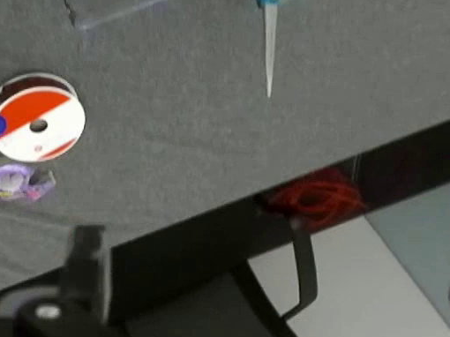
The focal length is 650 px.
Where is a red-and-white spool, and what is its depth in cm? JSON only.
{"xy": [36, 102], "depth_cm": 65.6}
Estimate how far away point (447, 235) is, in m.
2.044
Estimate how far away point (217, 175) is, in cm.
87.1
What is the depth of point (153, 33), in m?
0.679
